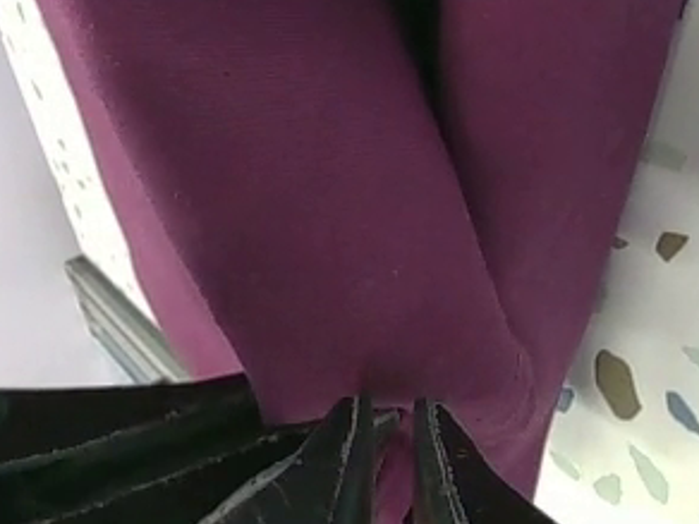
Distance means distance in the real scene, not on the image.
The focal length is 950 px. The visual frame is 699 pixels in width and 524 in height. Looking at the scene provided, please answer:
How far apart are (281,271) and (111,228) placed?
0.50 meters

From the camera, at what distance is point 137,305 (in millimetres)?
671

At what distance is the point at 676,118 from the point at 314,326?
77 mm

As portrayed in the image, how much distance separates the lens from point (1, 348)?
0.82 meters

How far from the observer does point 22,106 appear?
75.5 cm

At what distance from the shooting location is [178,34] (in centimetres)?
12.8

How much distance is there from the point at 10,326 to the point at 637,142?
0.73 m

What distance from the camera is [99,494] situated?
0.15 metres

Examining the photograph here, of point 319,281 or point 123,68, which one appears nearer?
point 123,68

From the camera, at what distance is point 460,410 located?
0.18 m

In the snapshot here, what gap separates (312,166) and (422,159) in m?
0.02

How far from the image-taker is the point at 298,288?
15.4 cm

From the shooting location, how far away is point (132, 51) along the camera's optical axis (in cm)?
12.8

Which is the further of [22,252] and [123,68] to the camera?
[22,252]

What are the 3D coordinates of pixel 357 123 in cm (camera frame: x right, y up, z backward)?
(0.1, 2.1, -14.3)

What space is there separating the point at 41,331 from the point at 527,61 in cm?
75.6

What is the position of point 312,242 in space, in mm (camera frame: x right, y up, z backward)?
(-6, 3, -149)

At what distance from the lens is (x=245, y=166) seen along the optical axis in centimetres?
14.0

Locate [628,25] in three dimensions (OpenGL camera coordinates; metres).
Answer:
(0.044, 0.037, -0.148)

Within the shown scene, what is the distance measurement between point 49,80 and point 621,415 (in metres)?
0.48

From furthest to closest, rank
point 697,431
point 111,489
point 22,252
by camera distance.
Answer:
point 22,252, point 697,431, point 111,489

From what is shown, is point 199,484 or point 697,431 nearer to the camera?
point 199,484

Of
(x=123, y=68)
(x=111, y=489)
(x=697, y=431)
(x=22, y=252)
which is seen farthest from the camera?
(x=22, y=252)
